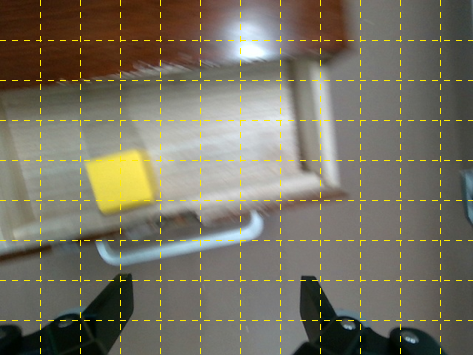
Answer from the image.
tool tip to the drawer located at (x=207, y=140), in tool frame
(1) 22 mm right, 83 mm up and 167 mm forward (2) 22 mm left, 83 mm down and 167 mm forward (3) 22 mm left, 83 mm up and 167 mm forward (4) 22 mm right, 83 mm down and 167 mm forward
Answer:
3
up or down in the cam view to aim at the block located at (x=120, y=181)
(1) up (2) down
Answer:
1
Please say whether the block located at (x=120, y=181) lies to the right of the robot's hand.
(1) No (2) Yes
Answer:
1
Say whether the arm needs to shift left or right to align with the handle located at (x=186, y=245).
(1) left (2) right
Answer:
1
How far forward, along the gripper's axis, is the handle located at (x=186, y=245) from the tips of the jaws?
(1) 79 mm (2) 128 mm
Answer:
2
